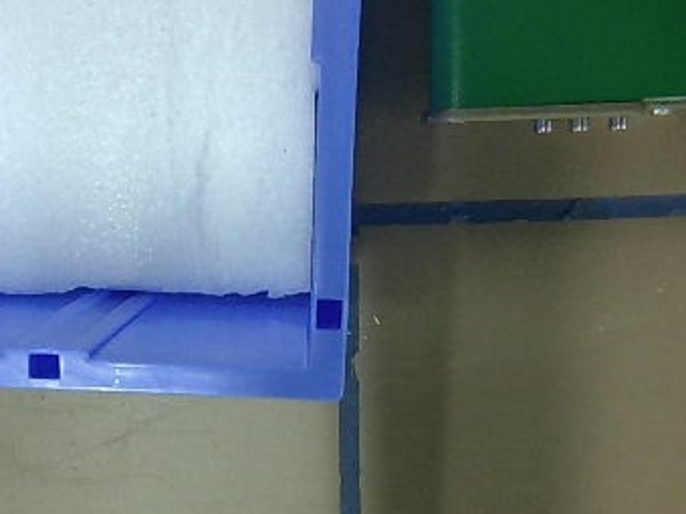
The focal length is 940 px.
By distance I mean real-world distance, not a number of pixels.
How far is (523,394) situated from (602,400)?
0.123 feet

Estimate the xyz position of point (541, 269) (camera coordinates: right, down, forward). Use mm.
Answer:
(93, 6, 447)

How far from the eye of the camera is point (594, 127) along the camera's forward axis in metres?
0.44

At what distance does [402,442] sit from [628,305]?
0.12 meters

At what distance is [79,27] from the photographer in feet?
1.30

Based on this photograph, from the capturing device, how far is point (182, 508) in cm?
45.5

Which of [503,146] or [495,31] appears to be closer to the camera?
[495,31]

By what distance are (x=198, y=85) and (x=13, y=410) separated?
0.18m

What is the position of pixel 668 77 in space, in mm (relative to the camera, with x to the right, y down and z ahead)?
(121, -66, 367)

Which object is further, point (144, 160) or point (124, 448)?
point (124, 448)

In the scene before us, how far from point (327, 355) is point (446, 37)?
0.447ft

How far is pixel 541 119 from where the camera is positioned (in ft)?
1.24

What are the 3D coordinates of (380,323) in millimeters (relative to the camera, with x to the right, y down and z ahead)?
(18, 32, 448)

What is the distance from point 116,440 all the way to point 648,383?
25.9cm

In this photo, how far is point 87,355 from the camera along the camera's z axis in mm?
309

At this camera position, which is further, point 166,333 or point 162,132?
point 162,132

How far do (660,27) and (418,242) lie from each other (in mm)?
138

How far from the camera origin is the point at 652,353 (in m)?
0.45

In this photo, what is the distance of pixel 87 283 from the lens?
40.8cm

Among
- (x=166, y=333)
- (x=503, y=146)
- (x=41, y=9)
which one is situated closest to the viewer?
(x=166, y=333)

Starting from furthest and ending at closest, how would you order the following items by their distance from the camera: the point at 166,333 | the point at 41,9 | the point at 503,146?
the point at 503,146 > the point at 41,9 > the point at 166,333

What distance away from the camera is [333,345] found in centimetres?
30.8

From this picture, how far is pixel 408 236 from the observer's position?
1.456ft
